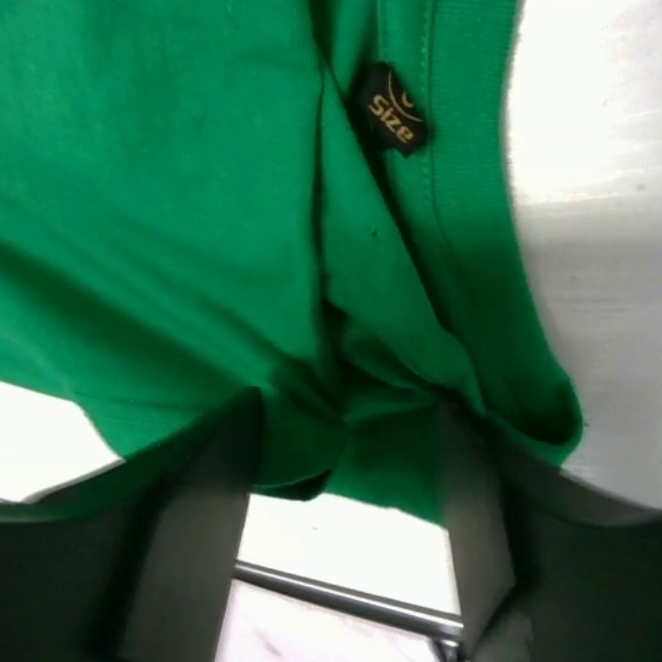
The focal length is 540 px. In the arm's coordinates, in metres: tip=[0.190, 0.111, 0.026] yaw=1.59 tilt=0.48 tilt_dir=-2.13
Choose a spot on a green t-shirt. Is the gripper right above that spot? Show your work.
Green t-shirt: at (173, 224)
Where the gripper would land: (351, 394)
Gap right in the picture ~ -0.052 m
Gap up in the picture ~ 0.041 m
Picture right, in the arm's axes = (cos(yaw), sin(yaw)) = (cos(1.59), sin(1.59)) = (-0.019, 1.000)
Picture up, in the arm's axes = (-sin(yaw), cos(yaw)) = (-1.000, -0.019)
Move = gap right * picture right + gap up * picture up = -0.052 * (-0.019, 1.000) + 0.041 * (-1.000, -0.019) = (-0.040, -0.053) m
Target = tip + move = (0.190, 0.111) + (-0.040, -0.053) = (0.150, 0.058) m
Length of the move = sqrt((-0.040)**2 + (-0.053)**2) = 0.066 m
Lined up (within 0.02 m)? 0.066 >= 0.02, so no
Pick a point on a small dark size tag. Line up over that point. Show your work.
Small dark size tag: at (400, 127)
Where the gripper would land: (351, 394)
Gap right in the picture ~ 0.009 m
Gap up in the picture ~ 0.071 m
Picture right, in the arm's axes = (cos(yaw), sin(yaw)) = (cos(1.59), sin(1.59)) = (-0.019, 1.000)
Picture up, in the arm's axes = (-sin(yaw), cos(yaw)) = (-1.000, -0.019)
Move = gap right * picture right + gap up * picture up = 0.009 * (-0.019, 1.000) + 0.071 * (-1.000, -0.019) = (-0.071, 0.008) m
Target = tip + move = (0.190, 0.111) + (-0.071, 0.008) = (0.119, 0.119) m
Length of the move = sqrt((-0.071)**2 + 0.008**2) = 0.071 m
Already lined up (within 0.02 m)? 0.071 >= 0.02, so no
